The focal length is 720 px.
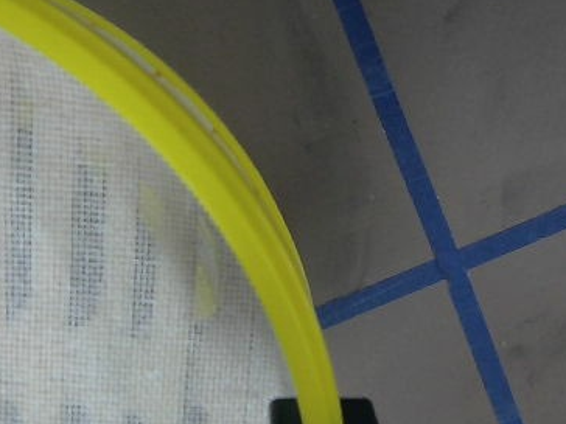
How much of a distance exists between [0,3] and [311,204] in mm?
194

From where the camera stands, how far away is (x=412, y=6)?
28.3cm

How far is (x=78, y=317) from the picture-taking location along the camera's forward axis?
16.1 centimetres

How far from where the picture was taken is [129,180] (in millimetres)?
152

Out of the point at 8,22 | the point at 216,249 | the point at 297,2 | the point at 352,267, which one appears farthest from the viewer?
the point at 352,267

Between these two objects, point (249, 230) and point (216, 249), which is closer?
point (249, 230)

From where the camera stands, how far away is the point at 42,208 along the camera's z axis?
0.512ft

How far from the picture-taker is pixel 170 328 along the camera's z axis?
161mm

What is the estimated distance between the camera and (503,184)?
0.30 meters

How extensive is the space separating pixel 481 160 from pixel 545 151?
2.7 cm

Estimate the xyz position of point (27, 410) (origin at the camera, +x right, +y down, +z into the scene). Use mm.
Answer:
(-59, 46, 168)

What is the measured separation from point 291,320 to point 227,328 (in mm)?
38

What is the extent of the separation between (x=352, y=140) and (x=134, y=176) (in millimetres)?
152

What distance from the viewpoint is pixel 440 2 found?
0.28 meters

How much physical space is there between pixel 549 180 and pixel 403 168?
0.06m

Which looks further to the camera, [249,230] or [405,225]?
[405,225]

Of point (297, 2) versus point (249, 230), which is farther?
point (297, 2)

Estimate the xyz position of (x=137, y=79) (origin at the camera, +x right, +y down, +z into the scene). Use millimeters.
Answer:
(-23, -21, 115)

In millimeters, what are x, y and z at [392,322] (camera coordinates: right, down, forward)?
(46, 46, 305)

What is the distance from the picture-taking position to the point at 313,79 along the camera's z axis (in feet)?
0.94

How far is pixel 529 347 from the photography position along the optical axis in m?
0.31

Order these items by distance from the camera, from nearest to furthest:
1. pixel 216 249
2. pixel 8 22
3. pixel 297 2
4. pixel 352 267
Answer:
pixel 8 22, pixel 216 249, pixel 297 2, pixel 352 267

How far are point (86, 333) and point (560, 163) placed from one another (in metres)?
0.21
